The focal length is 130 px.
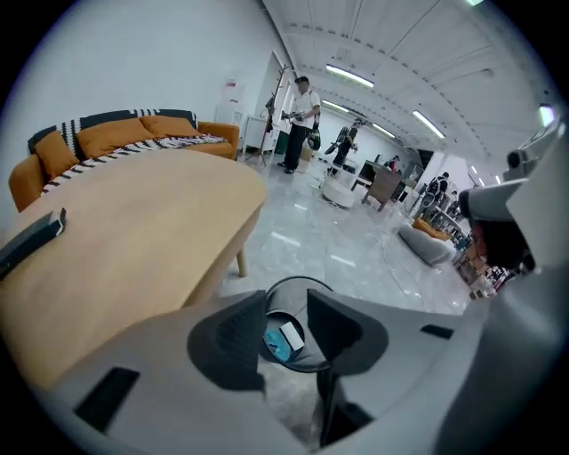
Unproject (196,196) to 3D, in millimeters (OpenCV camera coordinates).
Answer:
(-138, -47, 187)

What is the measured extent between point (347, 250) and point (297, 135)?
195.1 centimetres

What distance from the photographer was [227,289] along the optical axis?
0.513 meters

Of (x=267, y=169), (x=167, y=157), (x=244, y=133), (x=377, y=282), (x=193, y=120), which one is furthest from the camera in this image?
(x=244, y=133)

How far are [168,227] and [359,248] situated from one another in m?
1.232

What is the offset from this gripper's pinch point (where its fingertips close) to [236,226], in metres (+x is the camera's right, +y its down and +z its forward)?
(-0.069, -0.054, 0.055)

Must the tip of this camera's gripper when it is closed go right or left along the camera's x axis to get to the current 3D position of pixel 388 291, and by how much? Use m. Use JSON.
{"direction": "right", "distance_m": 0.722}

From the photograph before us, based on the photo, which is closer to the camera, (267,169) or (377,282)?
(377,282)

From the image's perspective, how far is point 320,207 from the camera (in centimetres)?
146.6

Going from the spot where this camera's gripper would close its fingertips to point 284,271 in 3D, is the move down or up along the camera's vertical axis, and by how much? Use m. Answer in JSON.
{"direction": "down", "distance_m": 0.179}

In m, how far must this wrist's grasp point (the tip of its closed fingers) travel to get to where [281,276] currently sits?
0.570

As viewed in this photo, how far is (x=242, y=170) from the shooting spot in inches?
13.54

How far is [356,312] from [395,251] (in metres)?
1.697

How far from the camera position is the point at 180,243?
119 millimetres

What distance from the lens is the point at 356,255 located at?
972mm

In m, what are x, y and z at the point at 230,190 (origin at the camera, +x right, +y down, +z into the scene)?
(-0.099, -0.066, 0.232)

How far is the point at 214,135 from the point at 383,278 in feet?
6.778

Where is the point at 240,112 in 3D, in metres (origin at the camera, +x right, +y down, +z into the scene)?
(-0.631, -1.628, 1.519)

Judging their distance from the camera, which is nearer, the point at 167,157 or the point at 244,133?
the point at 167,157

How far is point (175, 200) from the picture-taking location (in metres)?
0.165

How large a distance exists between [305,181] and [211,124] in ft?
5.056

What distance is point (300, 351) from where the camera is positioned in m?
0.382

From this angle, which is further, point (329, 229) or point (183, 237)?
point (329, 229)

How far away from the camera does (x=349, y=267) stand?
0.841 m

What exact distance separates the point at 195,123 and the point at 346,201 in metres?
2.010

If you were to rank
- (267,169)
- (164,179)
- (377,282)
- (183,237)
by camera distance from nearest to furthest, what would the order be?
1. (183,237)
2. (164,179)
3. (377,282)
4. (267,169)

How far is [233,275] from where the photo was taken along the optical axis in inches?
22.50
